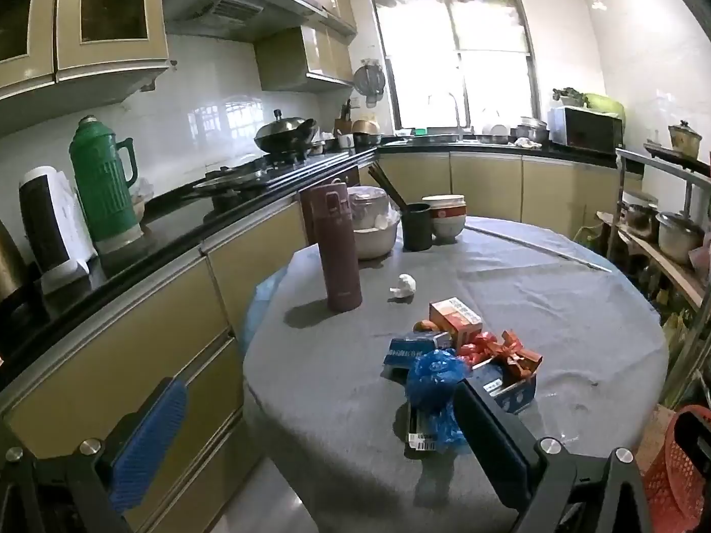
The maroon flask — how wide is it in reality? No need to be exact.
0.06 m

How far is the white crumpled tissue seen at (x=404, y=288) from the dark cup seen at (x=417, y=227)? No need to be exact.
0.24 m

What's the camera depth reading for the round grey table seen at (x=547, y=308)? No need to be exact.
0.45 m

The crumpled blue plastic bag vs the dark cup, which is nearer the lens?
the crumpled blue plastic bag

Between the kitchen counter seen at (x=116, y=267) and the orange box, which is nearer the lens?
the orange box

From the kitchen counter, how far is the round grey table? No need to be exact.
0.79 m

